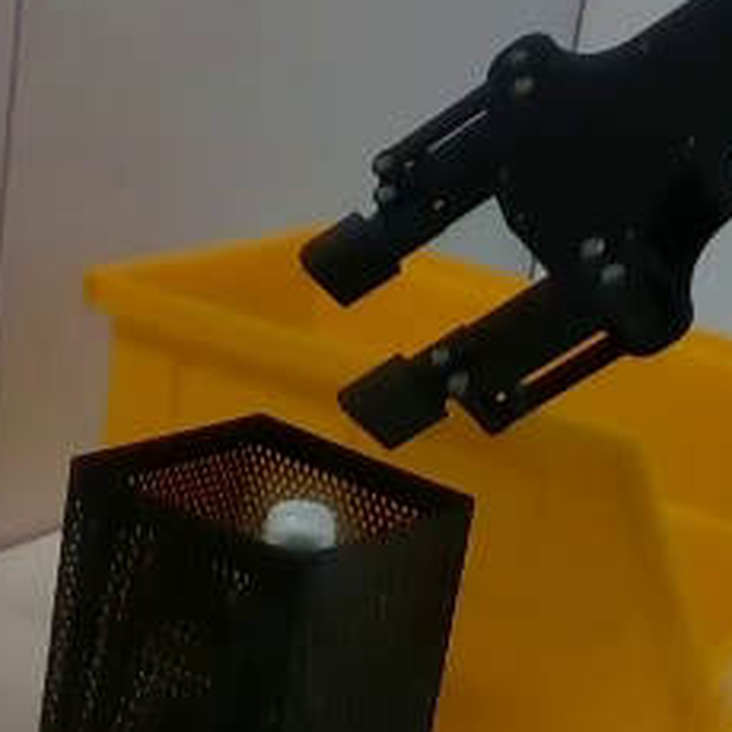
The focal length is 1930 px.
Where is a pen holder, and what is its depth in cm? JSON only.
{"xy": [253, 682], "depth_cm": 44.0}
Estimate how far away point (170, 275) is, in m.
0.602
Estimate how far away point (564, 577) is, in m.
0.540
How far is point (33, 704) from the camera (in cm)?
57.0
